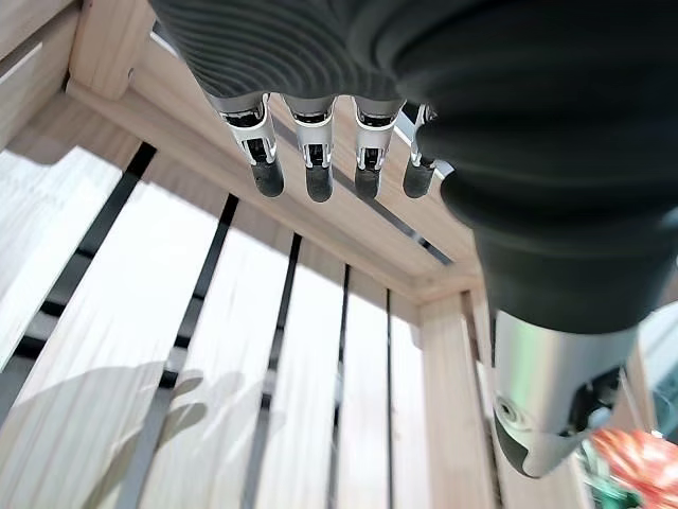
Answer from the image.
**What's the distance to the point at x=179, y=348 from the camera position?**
Roughly 9.8 inches.

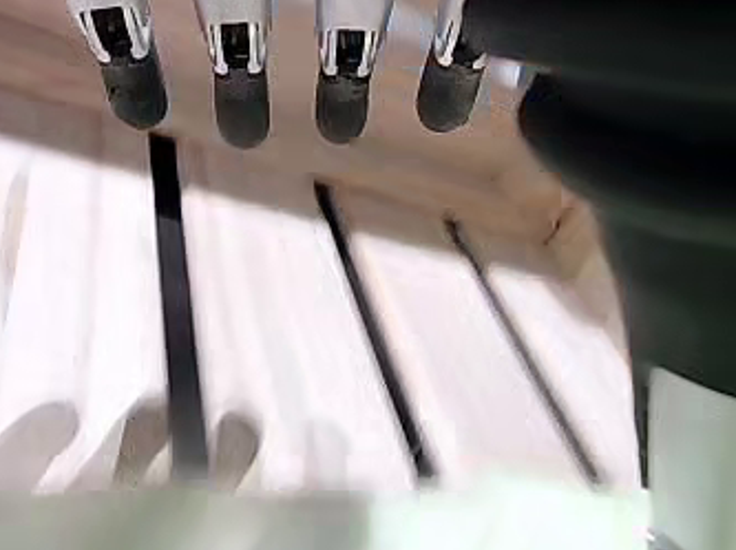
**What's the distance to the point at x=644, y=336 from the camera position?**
Roughly 3.1 inches.

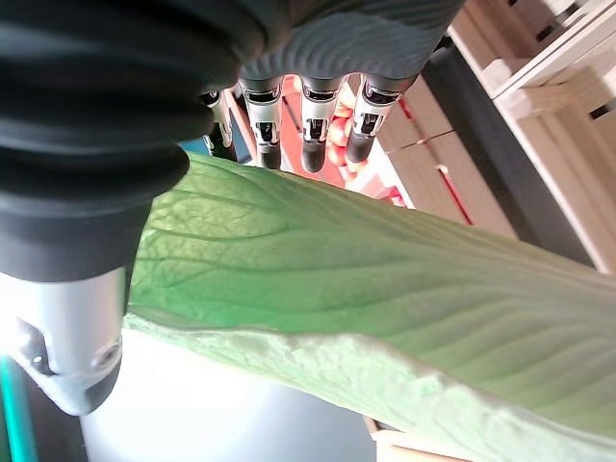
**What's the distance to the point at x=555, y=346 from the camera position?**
Roughly 3.6 inches.

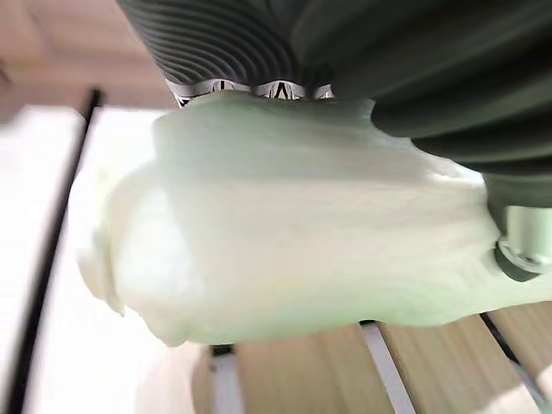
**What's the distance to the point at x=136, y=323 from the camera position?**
Roughly 5.2 inches.

